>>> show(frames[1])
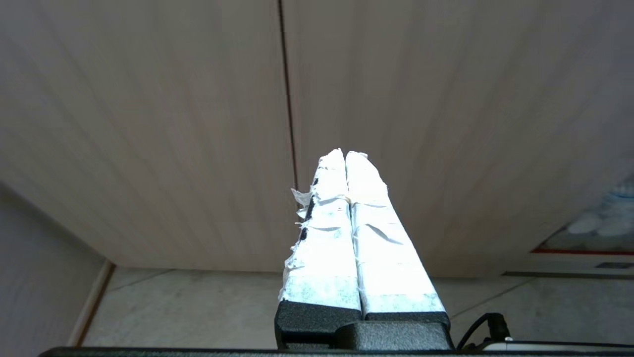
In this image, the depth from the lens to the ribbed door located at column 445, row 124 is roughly 13 inches.
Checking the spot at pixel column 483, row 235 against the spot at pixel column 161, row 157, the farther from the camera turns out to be the spot at pixel column 483, row 235.
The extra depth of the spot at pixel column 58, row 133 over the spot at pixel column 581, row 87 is 3 inches.
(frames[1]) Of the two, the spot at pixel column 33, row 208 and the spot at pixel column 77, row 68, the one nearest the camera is the spot at pixel column 77, row 68.
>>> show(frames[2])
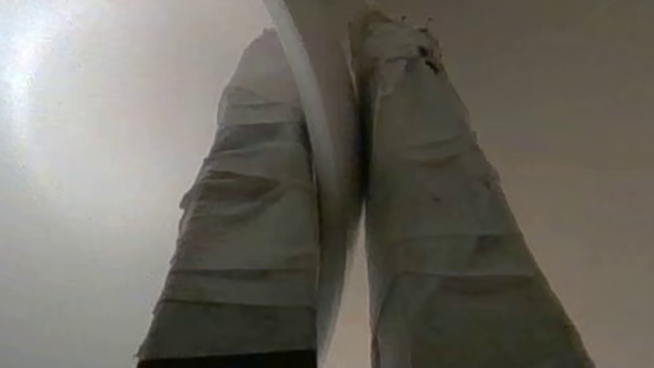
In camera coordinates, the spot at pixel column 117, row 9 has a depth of 6 inches.
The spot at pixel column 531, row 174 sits 8 inches from the camera.
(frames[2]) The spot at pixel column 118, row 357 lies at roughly 6 inches from the camera.
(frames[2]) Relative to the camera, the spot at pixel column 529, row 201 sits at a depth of 8 inches.
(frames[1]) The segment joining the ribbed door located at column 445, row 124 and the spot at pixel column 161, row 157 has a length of 13 inches.
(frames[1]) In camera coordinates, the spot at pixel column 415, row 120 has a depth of 13 inches.
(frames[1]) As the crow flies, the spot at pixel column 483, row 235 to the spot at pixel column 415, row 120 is 12 inches.
